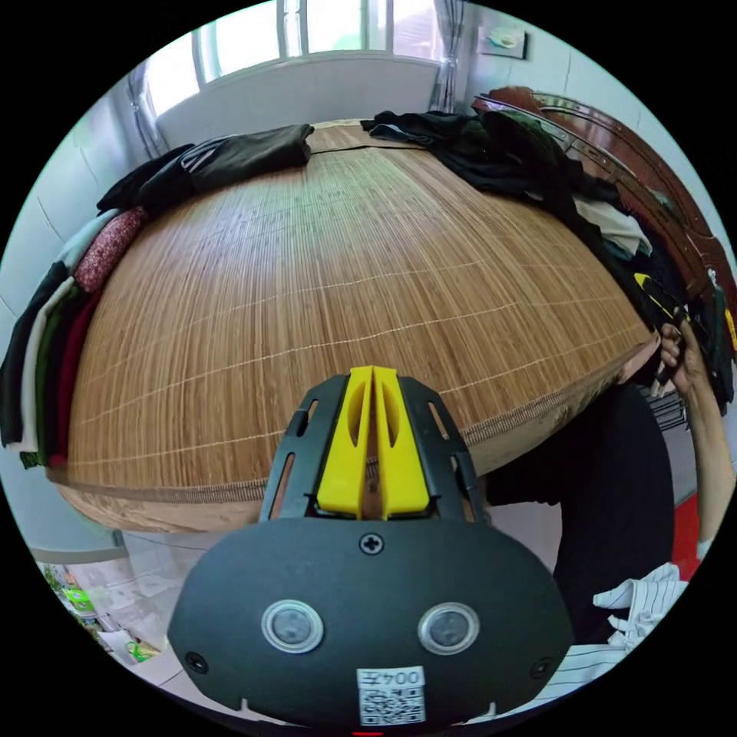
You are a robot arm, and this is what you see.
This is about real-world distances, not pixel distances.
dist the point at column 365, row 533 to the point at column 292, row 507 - 25 millimetres
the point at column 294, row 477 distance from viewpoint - 66 millimetres
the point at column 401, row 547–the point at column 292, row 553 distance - 28 millimetres
